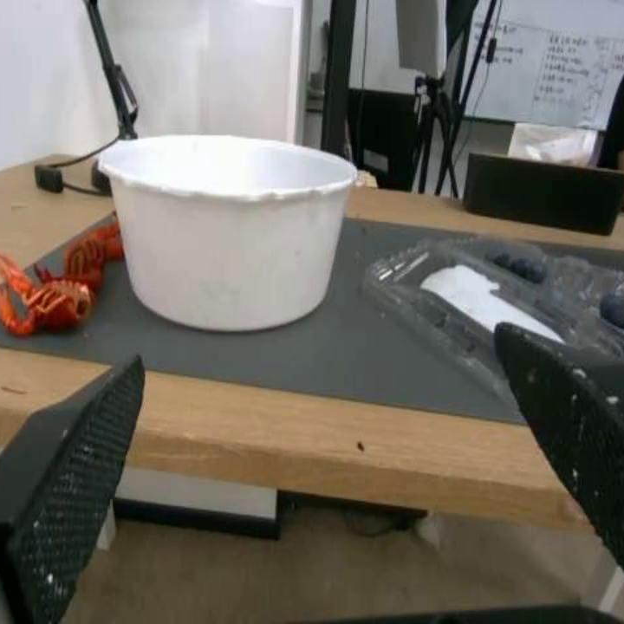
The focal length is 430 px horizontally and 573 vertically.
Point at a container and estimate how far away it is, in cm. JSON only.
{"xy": [230, 219], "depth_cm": 29.1}
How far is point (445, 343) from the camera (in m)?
0.330
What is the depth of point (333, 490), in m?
0.243
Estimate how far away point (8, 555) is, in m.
0.064
